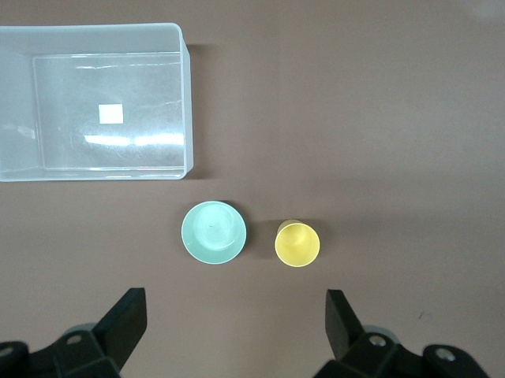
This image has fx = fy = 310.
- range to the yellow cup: 23.5 inches
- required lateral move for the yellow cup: Right
